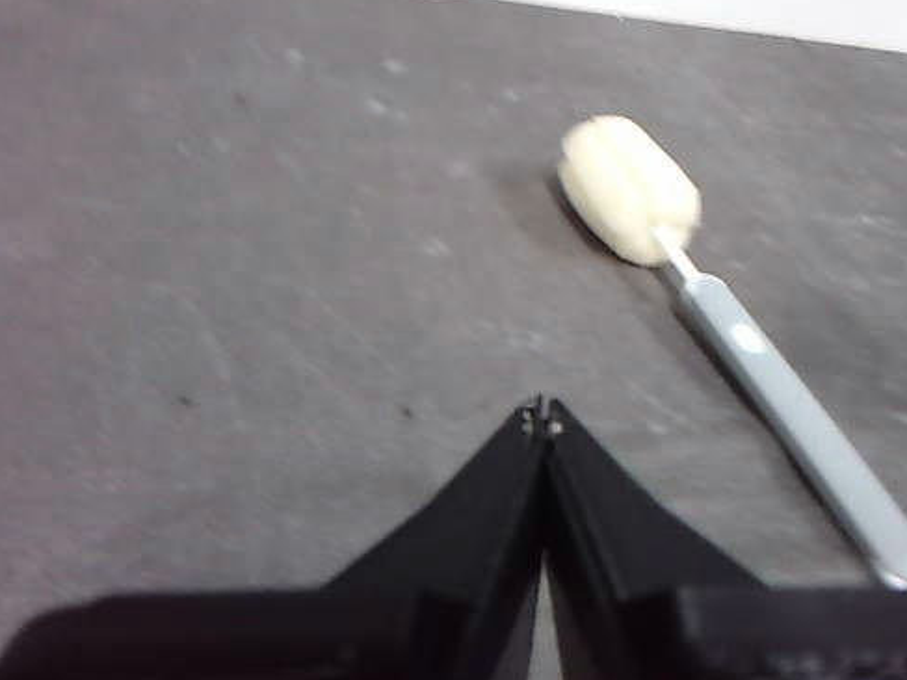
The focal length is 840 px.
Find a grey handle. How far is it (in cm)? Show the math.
Position in the image: (852, 489)
Opposite edges: (792, 451), (833, 422)
Apparent span = √((833 − 792)² + (451 − 422)²) = 50 px
True span ≈ 1.9 cm
Depth = focal length × true span / apparent span = 840 × 1.9 / 50 = 31.9 cm
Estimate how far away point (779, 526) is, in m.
0.29
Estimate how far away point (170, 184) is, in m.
0.39
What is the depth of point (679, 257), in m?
0.40
